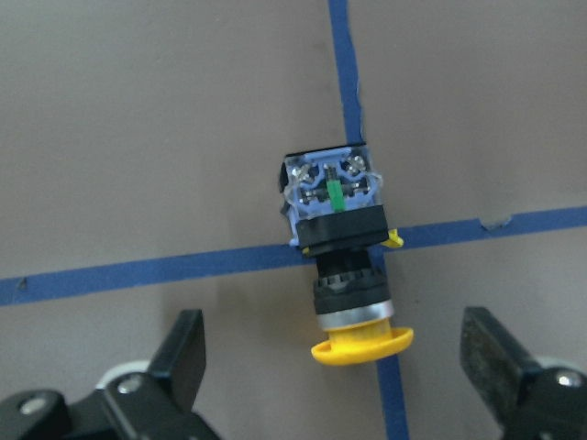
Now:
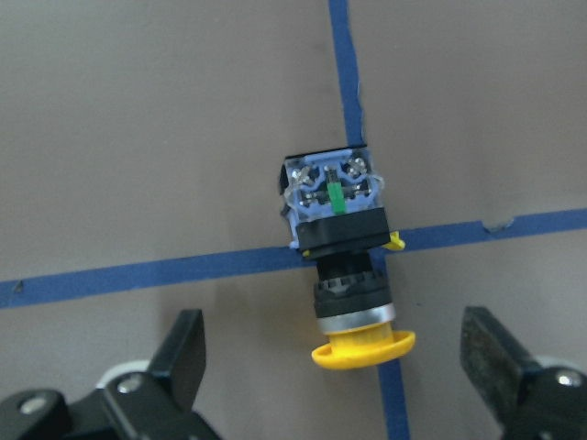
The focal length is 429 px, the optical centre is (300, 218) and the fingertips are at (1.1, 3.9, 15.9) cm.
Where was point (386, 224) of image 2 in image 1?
[385, 221]
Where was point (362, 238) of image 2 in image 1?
[361, 236]
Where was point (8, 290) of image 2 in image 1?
[12, 287]
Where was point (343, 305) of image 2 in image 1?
[342, 302]
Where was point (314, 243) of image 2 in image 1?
[313, 240]
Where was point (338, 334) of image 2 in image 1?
[338, 330]
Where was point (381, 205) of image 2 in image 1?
[379, 203]
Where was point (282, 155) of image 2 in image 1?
[282, 153]
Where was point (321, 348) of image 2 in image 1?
[321, 345]
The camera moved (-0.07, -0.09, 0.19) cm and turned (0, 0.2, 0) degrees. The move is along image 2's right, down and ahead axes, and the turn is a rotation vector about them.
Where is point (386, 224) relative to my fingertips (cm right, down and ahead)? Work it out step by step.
Match in image 1: (385, 221)
Lens distortion: small
Corrected for the turn = (385, 221) rotated by (0, -0.2, 0) degrees = (383, 221)
Shift in x = 383 − 386 = -3 px, too small to triangulate
Estimated depth ≈ 15.6 cm
Right of the camera = (x − centre x) × depth / focal length = (386 − 300) × 15.6 / 429 = 3.1 cm
Down from the camera = (y − centre y) × depth / focal length = (224 − 218) × 15.6 / 429 = 0.2 cm
From the fingertips = (right, down, depth) − fingertips = (3.1, 0.2, 15.6) − (1.1, 3.9, 15.9) = (2.0, -3.7, -0.3) cm
Between the fingers? no
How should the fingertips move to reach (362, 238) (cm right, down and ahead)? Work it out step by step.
Match in image 1: (361, 236)
Lens distortion: small
Corrected for the turn = (361, 236) rotated by (0, -0.2, 0) degrees = (359, 236)
Shift in x = 359 − 362 = -3 px, too small to triangulate
Estimated depth ≈ 15.5 cm
Right of the camera = (x − centre x) × depth / focal length = (362 − 300) × 15.5 / 429 = 2.2 cm
Down from the camera = (y − centre y) × depth / focal length = (238 − 218) × 15.5 / 429 = 0.7 cm
From the fingertips = (right, down, depth) − fingertips = (2.2, 0.7, 15.5) − (1.1, 3.9, 15.9) = (1.1, -3.2, -0.4) cm
Between the fingers? no
